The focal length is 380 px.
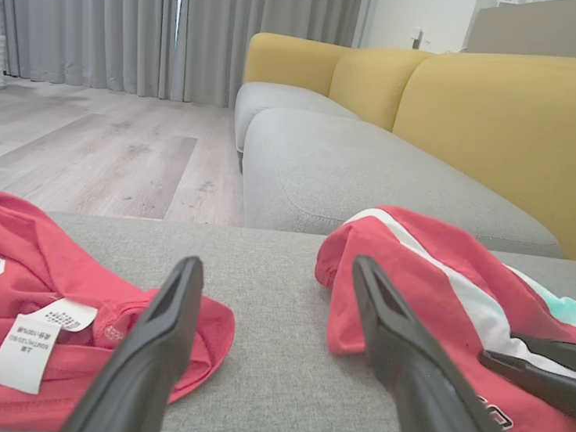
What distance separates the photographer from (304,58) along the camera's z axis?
2.648 m

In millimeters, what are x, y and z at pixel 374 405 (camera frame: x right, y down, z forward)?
(51, 111, 219)

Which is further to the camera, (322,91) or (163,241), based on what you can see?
(322,91)

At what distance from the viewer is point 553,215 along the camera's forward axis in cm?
81.1

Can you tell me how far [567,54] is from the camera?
4.083 feet

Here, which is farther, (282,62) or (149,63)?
(149,63)

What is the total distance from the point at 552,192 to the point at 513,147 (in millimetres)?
180

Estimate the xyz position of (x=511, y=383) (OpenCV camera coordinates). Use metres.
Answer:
(0.144, 0.108, 0.242)

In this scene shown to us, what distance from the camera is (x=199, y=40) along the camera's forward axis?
10.890ft

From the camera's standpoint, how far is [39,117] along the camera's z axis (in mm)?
2128

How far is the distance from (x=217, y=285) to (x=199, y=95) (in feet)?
11.326

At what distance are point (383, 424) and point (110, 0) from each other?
3.751 m

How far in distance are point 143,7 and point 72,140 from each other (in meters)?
1.855

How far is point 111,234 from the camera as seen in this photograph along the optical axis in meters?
0.338

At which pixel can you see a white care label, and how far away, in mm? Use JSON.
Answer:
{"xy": [26, 354], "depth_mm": 170}

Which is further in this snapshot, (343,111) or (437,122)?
(343,111)

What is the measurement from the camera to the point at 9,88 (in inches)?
106.73

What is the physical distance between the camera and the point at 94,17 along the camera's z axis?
312.8 cm
